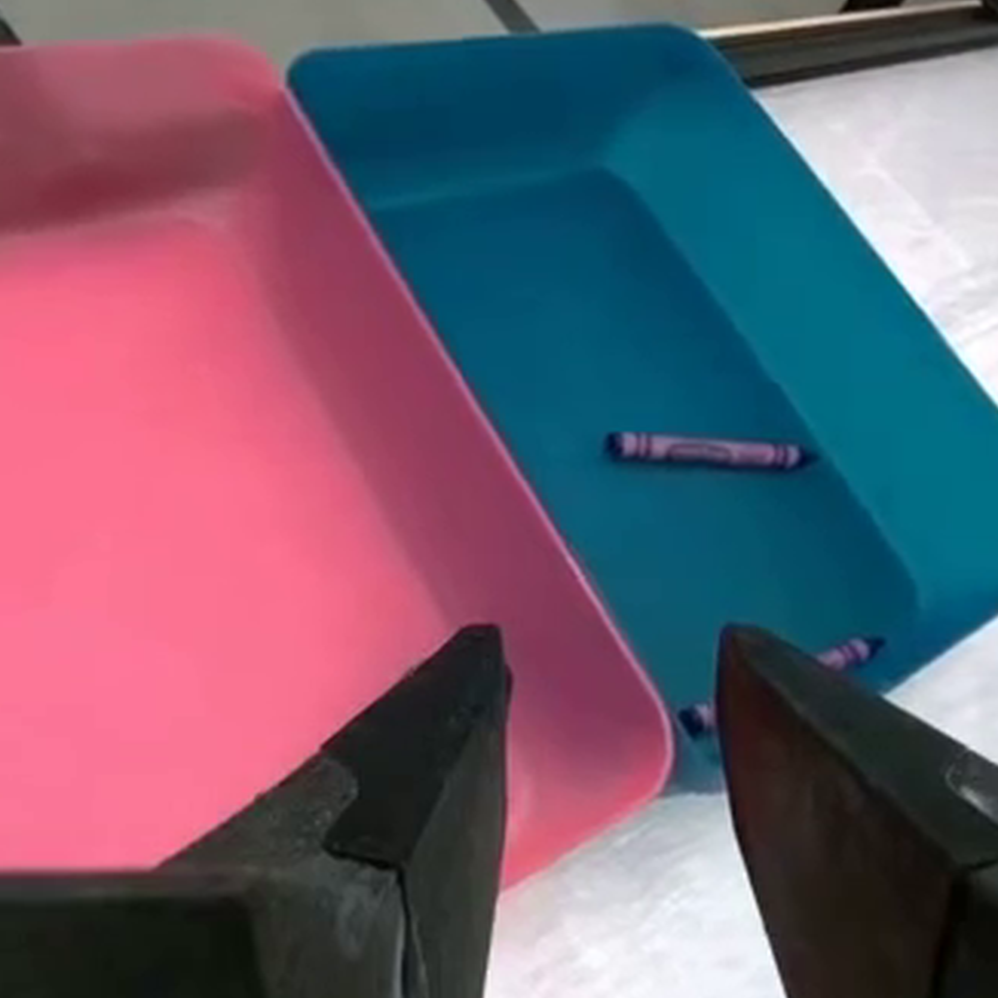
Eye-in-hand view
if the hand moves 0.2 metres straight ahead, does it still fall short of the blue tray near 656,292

Yes

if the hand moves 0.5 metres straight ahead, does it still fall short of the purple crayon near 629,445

No

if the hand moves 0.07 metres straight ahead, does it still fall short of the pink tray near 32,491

Yes

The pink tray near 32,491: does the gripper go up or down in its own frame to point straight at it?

To aim directly at the pink tray near 32,491, the end effector must shift, in its own frame, down.

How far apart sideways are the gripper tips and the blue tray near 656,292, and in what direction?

Looks like 46 millimetres to the right.

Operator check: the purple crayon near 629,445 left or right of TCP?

Confirmed: right.

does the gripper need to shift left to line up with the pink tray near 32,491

Yes

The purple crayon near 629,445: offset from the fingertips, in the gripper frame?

Shift 29 millimetres to the right, 47 millimetres down and 250 millimetres forward.

